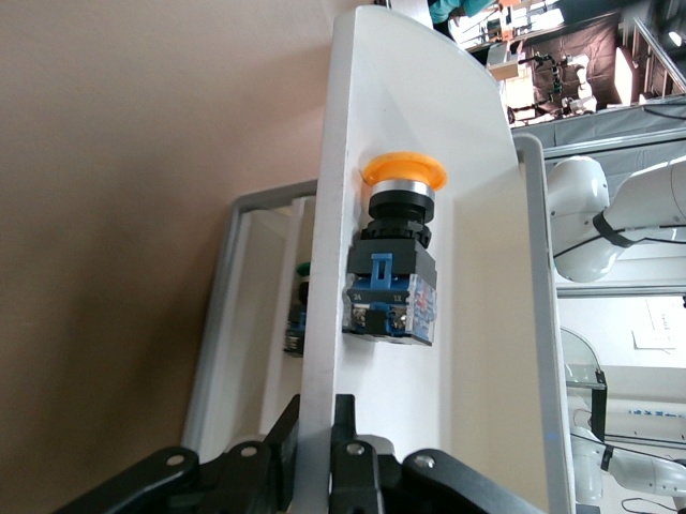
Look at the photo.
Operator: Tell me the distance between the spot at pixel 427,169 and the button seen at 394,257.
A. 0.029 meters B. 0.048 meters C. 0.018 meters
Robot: B. 0.048 meters
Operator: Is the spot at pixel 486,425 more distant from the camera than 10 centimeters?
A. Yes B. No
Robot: A. Yes
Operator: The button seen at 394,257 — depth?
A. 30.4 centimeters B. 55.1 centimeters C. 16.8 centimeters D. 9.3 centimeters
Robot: C. 16.8 centimeters
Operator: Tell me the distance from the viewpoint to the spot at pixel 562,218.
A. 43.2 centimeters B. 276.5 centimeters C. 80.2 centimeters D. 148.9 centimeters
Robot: C. 80.2 centimeters
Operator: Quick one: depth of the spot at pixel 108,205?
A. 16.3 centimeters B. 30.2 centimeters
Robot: B. 30.2 centimeters
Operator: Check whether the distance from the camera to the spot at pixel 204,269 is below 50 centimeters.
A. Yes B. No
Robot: A. Yes
